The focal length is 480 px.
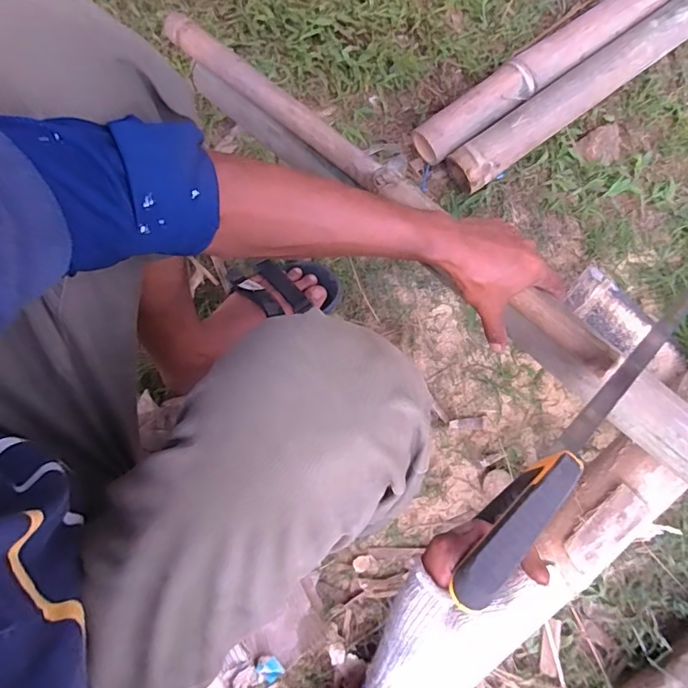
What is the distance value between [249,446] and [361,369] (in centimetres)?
6.2

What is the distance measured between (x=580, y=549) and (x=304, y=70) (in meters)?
0.840

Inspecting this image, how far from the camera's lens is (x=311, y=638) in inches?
24.35

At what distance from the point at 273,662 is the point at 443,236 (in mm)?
492

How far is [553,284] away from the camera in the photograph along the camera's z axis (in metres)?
0.477

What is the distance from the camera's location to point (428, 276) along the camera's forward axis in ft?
2.463

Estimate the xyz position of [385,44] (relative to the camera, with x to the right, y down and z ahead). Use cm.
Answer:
(7.7, -52.3, 81.7)

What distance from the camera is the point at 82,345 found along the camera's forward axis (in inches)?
15.74

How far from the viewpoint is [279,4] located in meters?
0.836

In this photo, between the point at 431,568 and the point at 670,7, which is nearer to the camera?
the point at 431,568

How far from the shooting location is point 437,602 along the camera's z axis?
1.045ft

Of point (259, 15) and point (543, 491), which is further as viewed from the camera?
point (259, 15)

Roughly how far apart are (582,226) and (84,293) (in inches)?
27.55

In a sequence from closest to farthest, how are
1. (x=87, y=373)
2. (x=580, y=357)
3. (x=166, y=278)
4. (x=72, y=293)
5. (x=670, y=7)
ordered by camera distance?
(x=72, y=293), (x=87, y=373), (x=580, y=357), (x=166, y=278), (x=670, y=7)

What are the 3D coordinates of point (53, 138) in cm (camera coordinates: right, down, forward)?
(-15.3, -11.1, 27.5)

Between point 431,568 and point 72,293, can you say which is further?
point 72,293

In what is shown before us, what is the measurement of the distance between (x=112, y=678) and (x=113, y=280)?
0.894ft

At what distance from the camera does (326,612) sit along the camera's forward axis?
0.652m

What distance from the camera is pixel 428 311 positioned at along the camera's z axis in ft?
2.436

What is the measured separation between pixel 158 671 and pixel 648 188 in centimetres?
87.7

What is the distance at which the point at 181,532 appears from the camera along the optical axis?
25.2 cm

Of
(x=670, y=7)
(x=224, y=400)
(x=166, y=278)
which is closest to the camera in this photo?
(x=224, y=400)

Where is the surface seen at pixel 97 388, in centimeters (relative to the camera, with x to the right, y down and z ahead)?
(-19.8, 3.5, 42.3)
